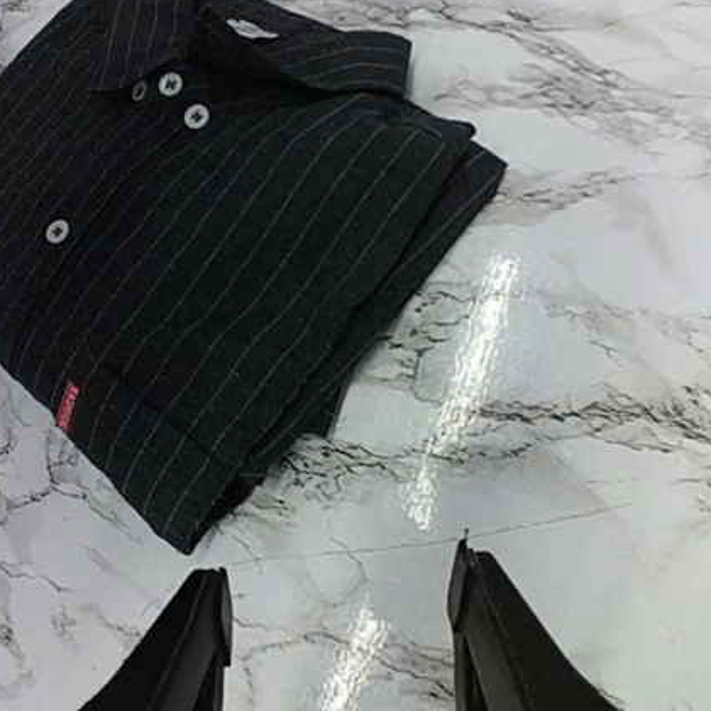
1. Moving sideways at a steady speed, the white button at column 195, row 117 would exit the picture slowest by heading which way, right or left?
right
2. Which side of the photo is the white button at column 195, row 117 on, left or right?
left
